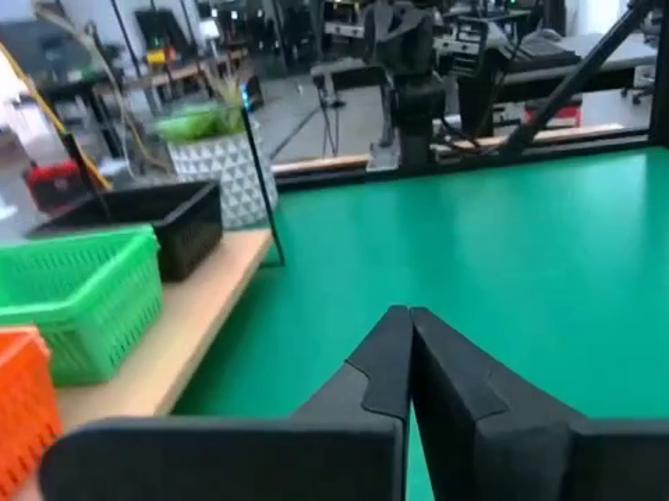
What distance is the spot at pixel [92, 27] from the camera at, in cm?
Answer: Estimated at 380.2 centimeters.
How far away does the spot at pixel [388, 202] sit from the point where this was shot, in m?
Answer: 0.636 meters from the camera.
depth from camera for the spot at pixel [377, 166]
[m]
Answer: Depth: 0.734 meters.
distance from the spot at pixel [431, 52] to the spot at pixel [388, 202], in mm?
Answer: Around 212 millimeters.
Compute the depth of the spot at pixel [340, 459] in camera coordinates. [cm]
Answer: The depth is 3.6 centimeters.
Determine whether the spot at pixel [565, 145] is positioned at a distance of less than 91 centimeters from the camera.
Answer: Yep.
